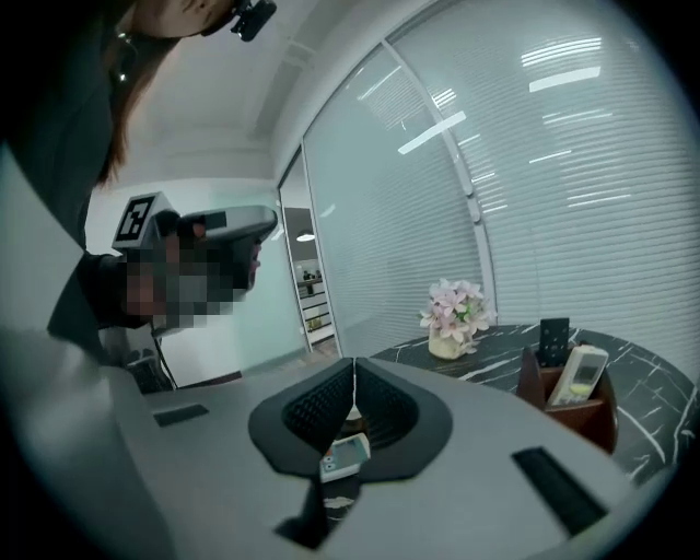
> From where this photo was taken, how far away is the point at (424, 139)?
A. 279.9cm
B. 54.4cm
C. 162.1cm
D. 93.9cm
B
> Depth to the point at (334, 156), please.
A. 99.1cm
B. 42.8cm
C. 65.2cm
A
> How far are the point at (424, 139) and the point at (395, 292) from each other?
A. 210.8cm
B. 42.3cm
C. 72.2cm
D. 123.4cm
C
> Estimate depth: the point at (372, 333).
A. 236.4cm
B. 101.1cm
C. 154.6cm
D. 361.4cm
B
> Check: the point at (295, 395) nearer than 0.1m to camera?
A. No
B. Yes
B
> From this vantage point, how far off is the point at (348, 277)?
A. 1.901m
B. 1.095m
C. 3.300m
B
